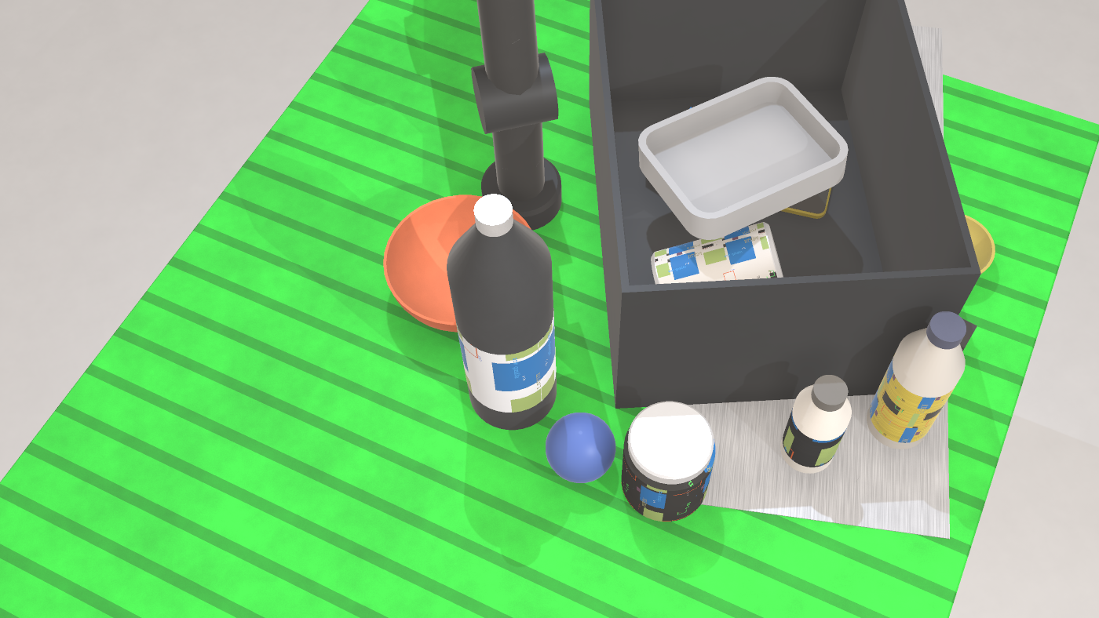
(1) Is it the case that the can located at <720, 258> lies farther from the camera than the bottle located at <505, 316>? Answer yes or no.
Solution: yes
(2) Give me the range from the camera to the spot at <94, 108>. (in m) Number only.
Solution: 2.28
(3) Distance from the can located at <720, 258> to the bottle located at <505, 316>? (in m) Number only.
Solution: 0.28
